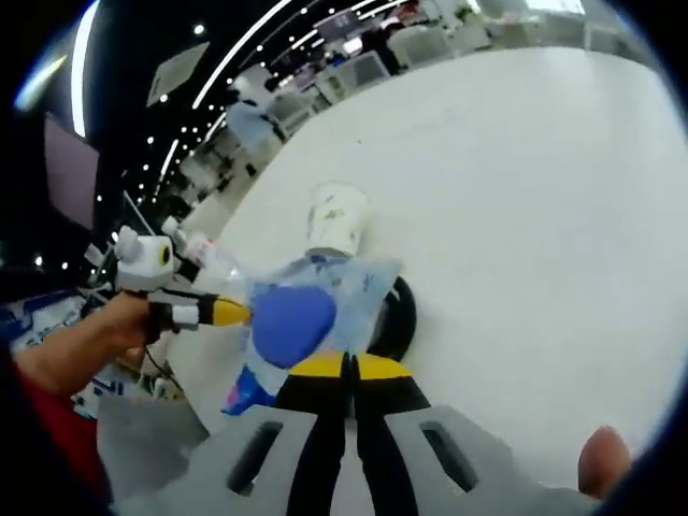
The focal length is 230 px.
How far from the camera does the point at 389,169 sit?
318 mm

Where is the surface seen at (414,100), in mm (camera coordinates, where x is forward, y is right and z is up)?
(446, 158, 371)

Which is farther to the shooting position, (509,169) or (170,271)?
(170,271)

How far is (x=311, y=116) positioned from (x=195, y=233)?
2724mm

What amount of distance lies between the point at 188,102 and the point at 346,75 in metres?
3.961

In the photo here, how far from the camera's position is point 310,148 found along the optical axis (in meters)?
0.627

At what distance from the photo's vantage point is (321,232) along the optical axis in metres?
0.220

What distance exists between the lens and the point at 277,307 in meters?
0.197

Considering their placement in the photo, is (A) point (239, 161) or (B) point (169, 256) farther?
(A) point (239, 161)

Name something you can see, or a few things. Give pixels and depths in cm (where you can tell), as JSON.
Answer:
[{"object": "paper cup", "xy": [335, 218], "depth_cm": 22.6}, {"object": "black ring", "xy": [404, 312]}]

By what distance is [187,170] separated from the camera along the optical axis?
3924mm

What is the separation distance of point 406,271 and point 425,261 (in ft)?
0.062

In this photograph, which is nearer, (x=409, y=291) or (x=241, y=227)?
(x=409, y=291)

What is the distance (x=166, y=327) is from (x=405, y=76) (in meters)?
0.989

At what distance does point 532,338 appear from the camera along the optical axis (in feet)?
0.355

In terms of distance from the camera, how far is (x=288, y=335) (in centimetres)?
17.1

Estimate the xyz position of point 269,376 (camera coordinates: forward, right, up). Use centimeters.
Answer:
(16.3, -6.7, -10.3)

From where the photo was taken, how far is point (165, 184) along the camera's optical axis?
3.699 m
